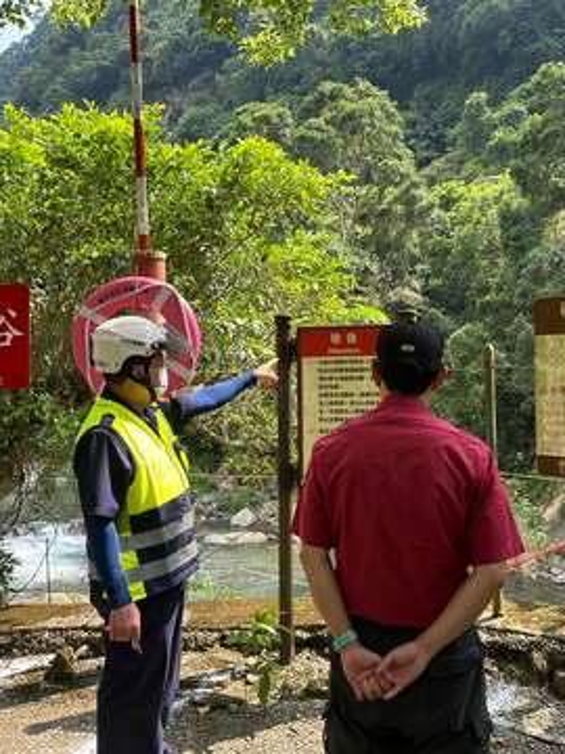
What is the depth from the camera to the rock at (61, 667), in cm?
408.2
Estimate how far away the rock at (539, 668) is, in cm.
398.2
